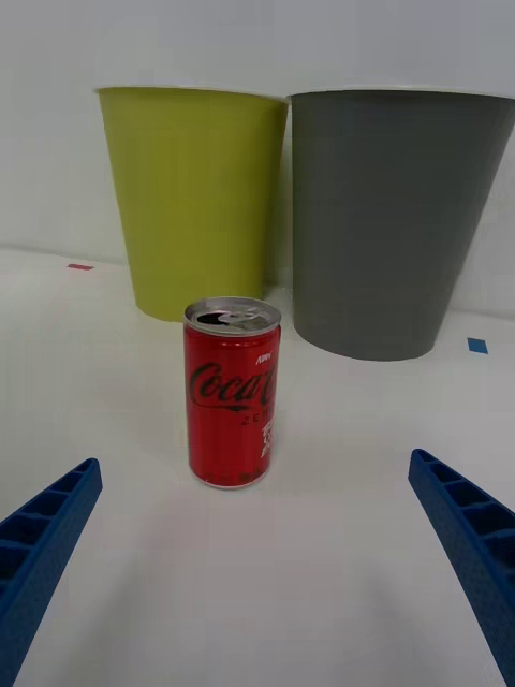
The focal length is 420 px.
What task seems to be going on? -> The gripper seems to be about to pick up the opened drink can, perhaps to put it in a bin.
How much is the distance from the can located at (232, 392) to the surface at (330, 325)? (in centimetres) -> about 22.0 centimetres
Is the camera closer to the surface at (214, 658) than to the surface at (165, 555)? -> yes
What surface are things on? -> A plain white surface.
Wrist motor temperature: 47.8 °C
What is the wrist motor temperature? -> The wrist motor temperature is 47.8 °C.
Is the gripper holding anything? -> No, it's empty.
